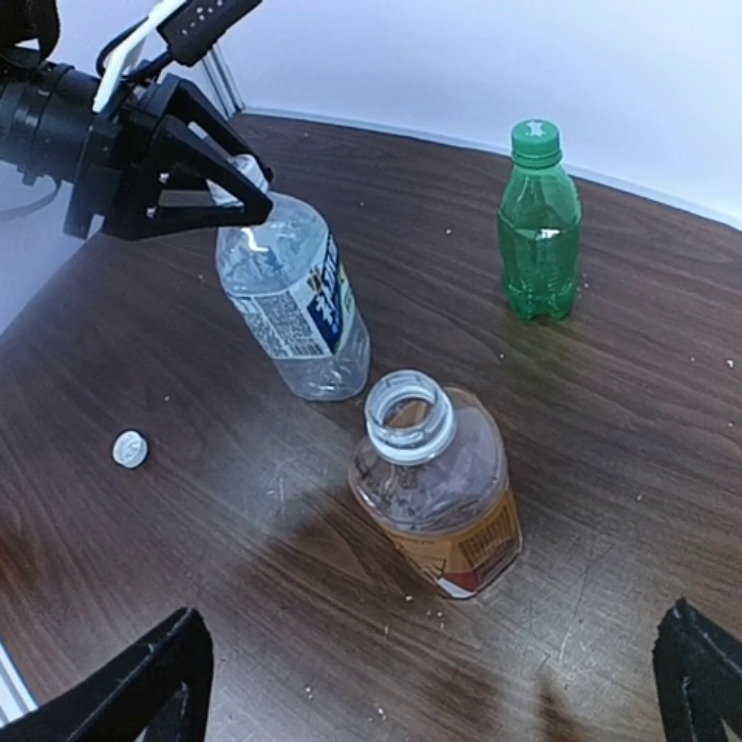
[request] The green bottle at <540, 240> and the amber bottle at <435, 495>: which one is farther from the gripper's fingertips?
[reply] The green bottle
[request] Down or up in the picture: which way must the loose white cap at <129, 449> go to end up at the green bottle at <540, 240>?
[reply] Up
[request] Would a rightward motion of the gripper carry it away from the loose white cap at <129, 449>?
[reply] Yes
